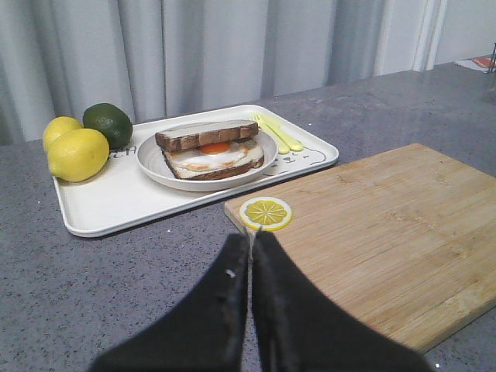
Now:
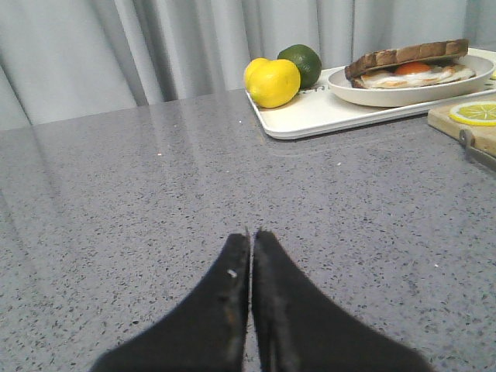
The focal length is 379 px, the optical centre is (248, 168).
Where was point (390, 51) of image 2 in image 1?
[193, 136]
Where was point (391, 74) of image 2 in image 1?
[196, 153]
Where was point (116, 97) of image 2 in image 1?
out of view
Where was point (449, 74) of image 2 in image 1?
[243, 154]
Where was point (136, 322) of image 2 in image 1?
out of view
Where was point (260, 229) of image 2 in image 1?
out of view
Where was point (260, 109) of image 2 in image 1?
[62, 185]
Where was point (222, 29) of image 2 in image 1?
[14, 76]
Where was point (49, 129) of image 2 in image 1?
out of view
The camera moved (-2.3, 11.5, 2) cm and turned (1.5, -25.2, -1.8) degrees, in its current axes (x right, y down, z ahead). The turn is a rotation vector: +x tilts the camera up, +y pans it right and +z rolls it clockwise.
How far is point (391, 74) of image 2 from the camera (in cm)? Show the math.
In image 1: (196, 153)
Lens distortion: small
With the camera's turn undone = (196, 153) rotated by (-1.5, 25.2, 1.8) degrees = (367, 164)
Shift in y = 164 - 74 = 90 px
Pixels from centre = 164 - 168 = -4 px
Depth = (focal length * move down - pixels from centre * move ahead) / shift = (379 * 11.5 - (-4) * 2) / 90 = (4358.5 - (-8)) / 90 = 4366.5 / 90 = 48.5 cm
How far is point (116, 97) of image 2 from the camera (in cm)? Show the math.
In image 1: out of view, so can't triangulate
Estimated depth ≈ 69.2 cm
